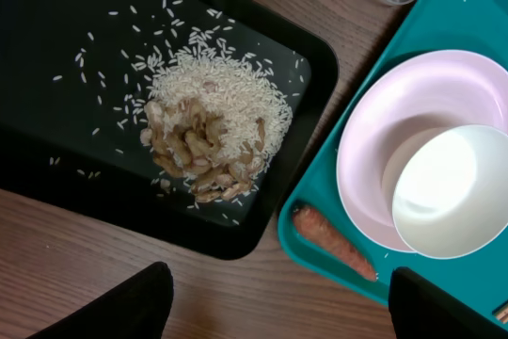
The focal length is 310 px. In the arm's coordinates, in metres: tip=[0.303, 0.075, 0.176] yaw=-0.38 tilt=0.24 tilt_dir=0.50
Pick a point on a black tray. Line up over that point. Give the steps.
Black tray: pixel (41, 116)
Where the gripper would land: (250, 157)
Gap right in the image: about -0.159 m
Gap up in the image: about 0.034 m
Image right, in the arm's axes = (cos(yaw), sin(yaw)) = (cos(-0.38), sin(-0.38)) = (0.929, -0.371)
Image up, in the arm's axes = (-sin(yaw), cos(yaw)) = (0.371, 0.929)
Move = gap right * image right + gap up * image up = -0.159 * (0.929, -0.371) + 0.034 * (0.371, 0.929) = (-0.135, 0.091) m
Target = tip + move = (0.303, 0.075) + (-0.135, 0.091) = (0.168, 0.166) m
Distance to move = sqrt((-0.135)^2 + 0.091^2) = 0.163 m
Already lined up (within 0.02 m)? 0.163 >= 0.02, so no
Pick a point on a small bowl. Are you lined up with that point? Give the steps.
Small bowl: pixel (460, 189)
Where the gripper would land: (250, 157)
Gap right in the image: about 0.203 m
Gap up in the image: about -0.039 m
Image right, in the arm's axes = (cos(yaw), sin(yaw)) = (cos(-0.38), sin(-0.38)) = (0.929, -0.371)
Image up, in the arm's axes = (-sin(yaw), cos(yaw)) = (0.371, 0.929)
Move = gap right * image right + gap up * image up = 0.203 * (0.929, -0.371) + (-0.039) * (0.371, 0.929) = (0.174, -0.112) m
Target = tip + move = (0.303, 0.075) + (0.174, -0.112) = (0.477, -0.037) m
Distance to move = sqrt(0.174^2 + (-0.112)^2) = 0.207 m
Lined up (within 0.02 m)? 0.207 >= 0.02, so no
